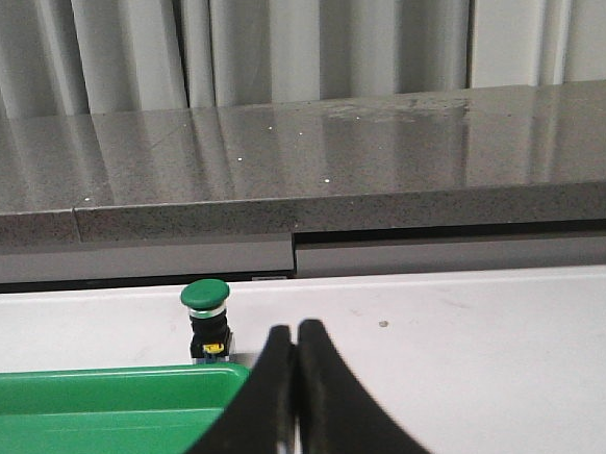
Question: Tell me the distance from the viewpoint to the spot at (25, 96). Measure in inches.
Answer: 44.5 inches

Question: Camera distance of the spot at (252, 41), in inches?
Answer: 43.3 inches

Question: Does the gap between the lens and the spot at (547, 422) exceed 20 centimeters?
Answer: Yes

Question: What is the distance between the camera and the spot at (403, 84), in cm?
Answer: 112.1 centimeters

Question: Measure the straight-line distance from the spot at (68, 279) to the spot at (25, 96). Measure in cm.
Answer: 74.1 centimeters

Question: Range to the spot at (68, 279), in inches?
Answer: 22.8 inches

